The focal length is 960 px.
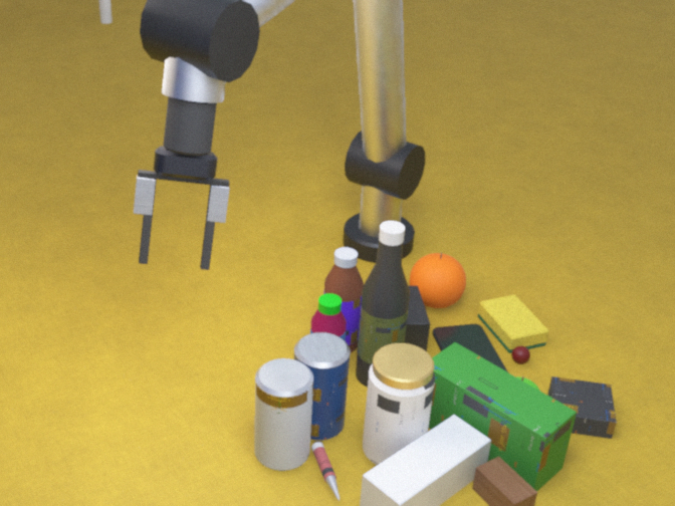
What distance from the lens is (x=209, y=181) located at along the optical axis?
1.07 m

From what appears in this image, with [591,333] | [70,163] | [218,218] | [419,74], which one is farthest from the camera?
[419,74]

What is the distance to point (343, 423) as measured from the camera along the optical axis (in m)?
1.18

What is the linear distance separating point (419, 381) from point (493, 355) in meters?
0.28

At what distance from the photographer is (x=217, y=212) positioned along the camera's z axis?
107.8cm

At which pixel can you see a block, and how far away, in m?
(428, 467), 1.075 m

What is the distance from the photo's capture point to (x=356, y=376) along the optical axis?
4.201ft

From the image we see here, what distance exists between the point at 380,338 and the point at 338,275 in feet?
0.35

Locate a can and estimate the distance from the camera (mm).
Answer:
(283, 414), 1076 mm

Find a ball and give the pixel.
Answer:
(520, 354)

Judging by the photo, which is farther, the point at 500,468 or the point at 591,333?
the point at 591,333

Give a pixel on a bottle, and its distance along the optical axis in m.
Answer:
(383, 300), 1.188 m

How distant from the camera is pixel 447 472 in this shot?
107.4 centimetres

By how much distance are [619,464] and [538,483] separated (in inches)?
4.79

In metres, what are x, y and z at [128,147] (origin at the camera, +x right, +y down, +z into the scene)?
(-0.397, -0.201, 1.814)

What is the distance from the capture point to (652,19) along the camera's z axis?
8.563 ft

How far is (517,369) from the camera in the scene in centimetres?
131.4

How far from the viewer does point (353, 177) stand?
147.9 cm

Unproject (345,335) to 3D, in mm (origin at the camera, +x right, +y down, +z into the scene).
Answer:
(10, 108, 1259)

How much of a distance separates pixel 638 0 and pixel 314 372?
6.702 feet

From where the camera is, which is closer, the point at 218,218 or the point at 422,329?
the point at 218,218
